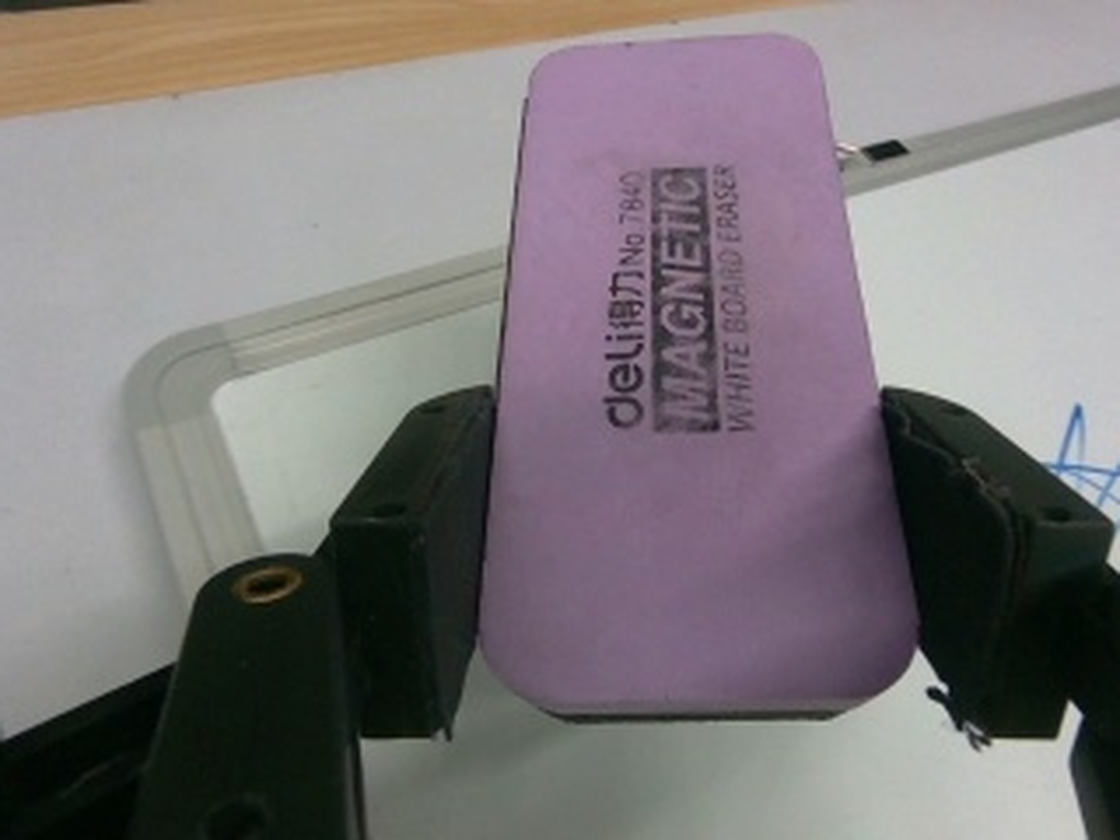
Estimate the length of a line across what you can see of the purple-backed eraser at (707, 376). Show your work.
Actual size ≈ 4.5 cm
Edges: (502, 376), (873, 376)
Apparent size = 873 - 502 = 371 px
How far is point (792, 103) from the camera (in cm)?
11.5
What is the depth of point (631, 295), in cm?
9.7
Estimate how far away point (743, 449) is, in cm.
8.9
